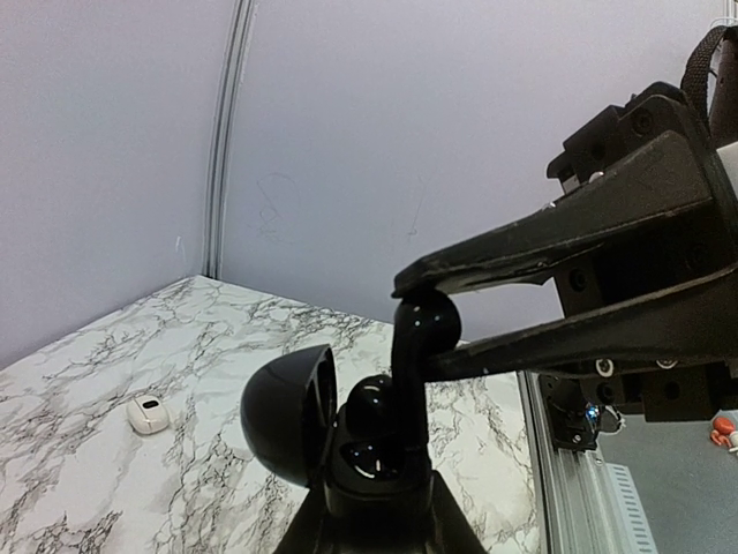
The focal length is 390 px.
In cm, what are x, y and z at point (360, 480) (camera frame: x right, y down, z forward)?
(-0.3, 3.8, 7.0)

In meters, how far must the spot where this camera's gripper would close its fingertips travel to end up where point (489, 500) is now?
0.340

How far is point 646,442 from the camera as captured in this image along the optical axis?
1.541 ft

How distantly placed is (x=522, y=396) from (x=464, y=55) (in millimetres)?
604

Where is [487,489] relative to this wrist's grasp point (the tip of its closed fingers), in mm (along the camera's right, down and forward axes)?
(120, 170, 280)

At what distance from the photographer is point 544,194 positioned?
2.171 ft

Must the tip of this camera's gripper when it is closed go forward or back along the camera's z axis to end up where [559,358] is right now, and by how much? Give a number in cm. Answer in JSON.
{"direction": "back", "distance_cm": 2.7}

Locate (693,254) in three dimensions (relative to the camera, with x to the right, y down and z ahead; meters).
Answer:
(0.077, -0.007, 0.072)

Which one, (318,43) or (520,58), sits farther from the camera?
(318,43)

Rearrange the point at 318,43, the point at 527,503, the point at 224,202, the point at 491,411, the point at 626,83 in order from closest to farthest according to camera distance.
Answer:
the point at 527,503 < the point at 491,411 < the point at 626,83 < the point at 318,43 < the point at 224,202

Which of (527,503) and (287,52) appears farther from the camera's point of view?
(287,52)

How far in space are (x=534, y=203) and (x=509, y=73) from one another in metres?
0.249

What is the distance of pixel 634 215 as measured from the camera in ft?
0.220

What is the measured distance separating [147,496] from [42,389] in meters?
0.239

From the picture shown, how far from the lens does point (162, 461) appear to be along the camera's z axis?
0.332m

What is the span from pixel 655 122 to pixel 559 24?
69.9 centimetres

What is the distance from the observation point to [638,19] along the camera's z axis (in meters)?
0.505

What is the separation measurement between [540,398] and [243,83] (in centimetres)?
85.0

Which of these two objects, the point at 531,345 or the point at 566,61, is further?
the point at 566,61

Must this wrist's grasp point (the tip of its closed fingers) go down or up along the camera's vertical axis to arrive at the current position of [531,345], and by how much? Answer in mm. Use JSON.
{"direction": "up", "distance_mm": 42}

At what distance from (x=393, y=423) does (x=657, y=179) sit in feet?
0.262

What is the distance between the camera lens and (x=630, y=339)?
0.211 feet

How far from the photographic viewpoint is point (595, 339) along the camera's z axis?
65 millimetres

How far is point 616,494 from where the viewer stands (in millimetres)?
370

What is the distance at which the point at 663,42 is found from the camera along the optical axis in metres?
0.504

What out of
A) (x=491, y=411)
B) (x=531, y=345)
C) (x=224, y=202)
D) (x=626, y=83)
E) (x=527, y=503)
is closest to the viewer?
(x=531, y=345)

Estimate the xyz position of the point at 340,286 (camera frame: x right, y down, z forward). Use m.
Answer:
(-0.074, 0.004, 0.816)
